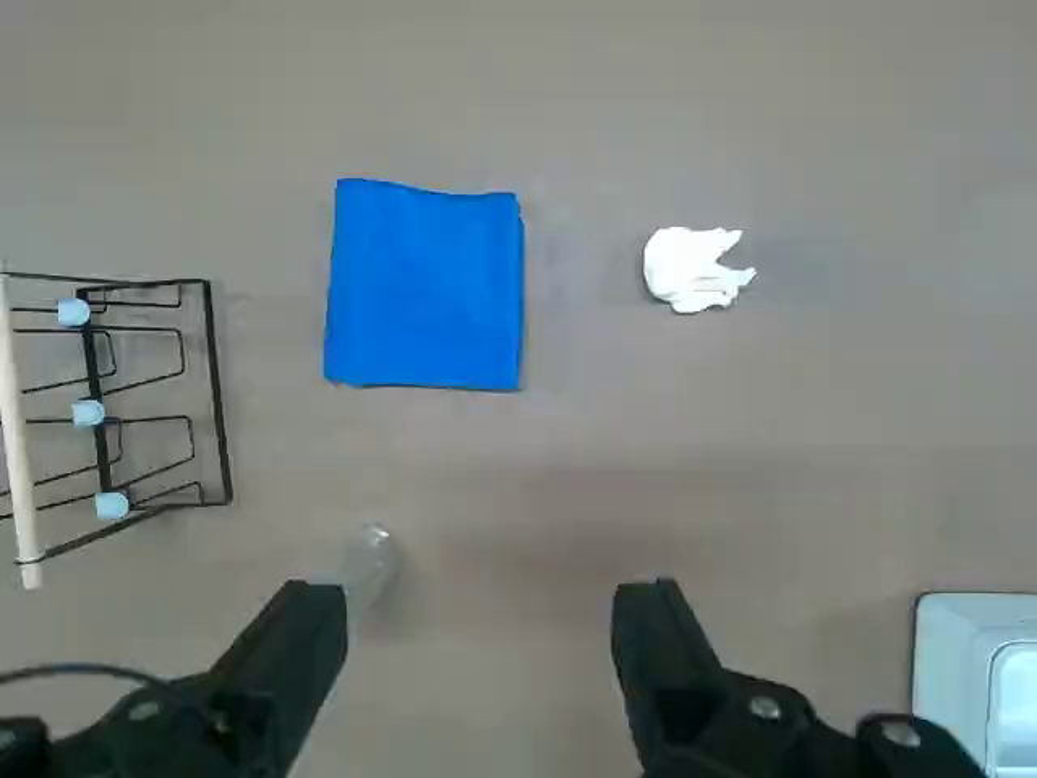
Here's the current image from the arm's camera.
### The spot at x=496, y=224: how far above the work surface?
0.9 in

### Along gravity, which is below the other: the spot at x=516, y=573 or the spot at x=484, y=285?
The spot at x=516, y=573

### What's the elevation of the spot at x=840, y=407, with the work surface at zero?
0.0 in

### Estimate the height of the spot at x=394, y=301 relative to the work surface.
1.2 in

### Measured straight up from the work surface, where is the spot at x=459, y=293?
1.2 in

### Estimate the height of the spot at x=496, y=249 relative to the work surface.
1.0 in

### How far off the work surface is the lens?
24.2 in

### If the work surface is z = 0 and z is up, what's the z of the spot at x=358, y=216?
1.2 in

